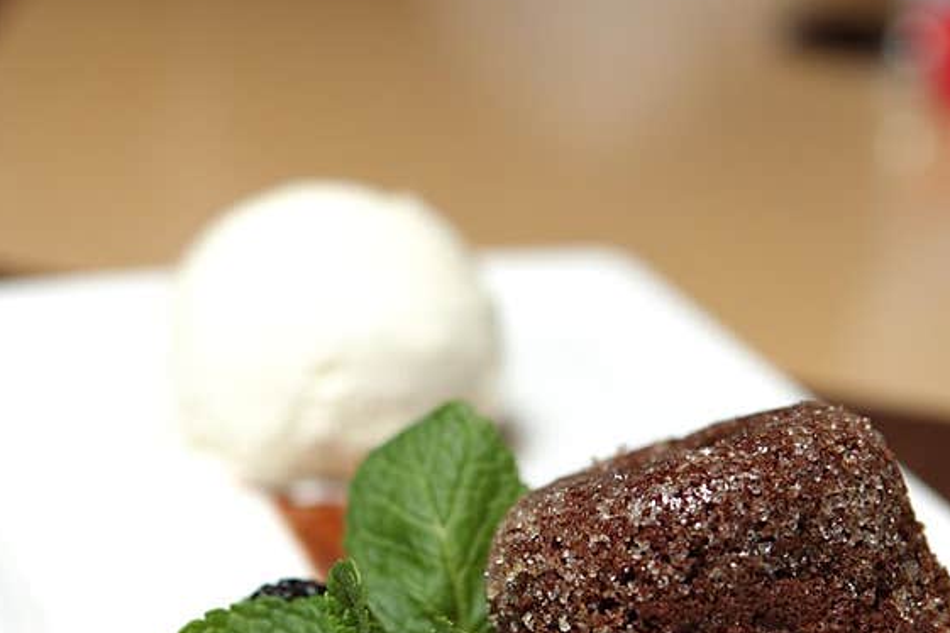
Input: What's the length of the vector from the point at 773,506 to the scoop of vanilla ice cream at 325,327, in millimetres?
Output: approx 137 mm
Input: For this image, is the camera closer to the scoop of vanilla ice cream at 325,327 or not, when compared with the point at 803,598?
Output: no
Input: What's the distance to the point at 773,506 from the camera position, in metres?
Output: Looks like 0.473 m.
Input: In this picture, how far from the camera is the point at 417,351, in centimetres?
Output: The depth is 59.5 cm.
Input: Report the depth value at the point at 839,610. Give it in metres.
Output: Looks like 0.470 m.
